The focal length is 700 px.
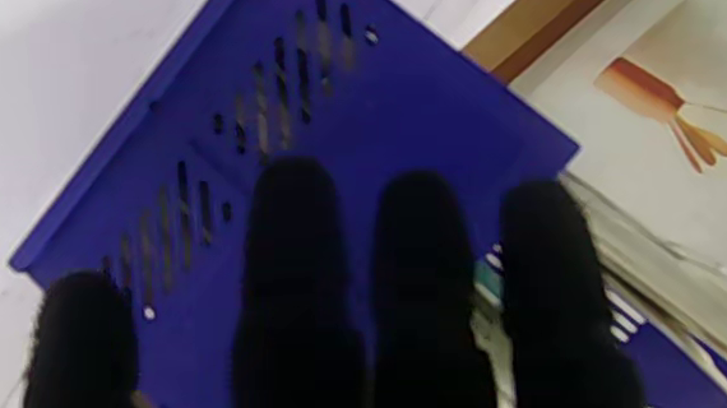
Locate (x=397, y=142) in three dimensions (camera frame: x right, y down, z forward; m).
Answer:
(0.010, -0.020, 0.228)

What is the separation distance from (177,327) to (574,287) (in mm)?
160

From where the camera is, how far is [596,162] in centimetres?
59.1

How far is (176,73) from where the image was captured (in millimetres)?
245

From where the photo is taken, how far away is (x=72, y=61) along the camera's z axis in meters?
0.23

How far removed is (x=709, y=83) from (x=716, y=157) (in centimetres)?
6.8

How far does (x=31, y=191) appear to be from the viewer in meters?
0.26

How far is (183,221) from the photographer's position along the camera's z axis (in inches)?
9.36

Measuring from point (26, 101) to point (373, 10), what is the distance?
0.12 meters

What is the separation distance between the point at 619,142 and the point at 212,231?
0.46 m

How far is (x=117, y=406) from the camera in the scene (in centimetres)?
9.8

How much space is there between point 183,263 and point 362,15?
0.336 feet

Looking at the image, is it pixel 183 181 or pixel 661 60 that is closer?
pixel 183 181

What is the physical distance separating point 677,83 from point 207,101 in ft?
1.64

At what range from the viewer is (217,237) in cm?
23.3

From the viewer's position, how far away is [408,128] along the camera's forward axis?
228 mm

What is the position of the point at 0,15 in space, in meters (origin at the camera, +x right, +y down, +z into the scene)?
(-0.099, -0.051, 0.189)

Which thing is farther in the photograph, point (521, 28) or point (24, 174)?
point (521, 28)

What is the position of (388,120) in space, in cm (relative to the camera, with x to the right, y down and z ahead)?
(0.8, -2.7, 22.9)

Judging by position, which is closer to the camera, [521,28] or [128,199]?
[128,199]

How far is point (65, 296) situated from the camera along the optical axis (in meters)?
0.10
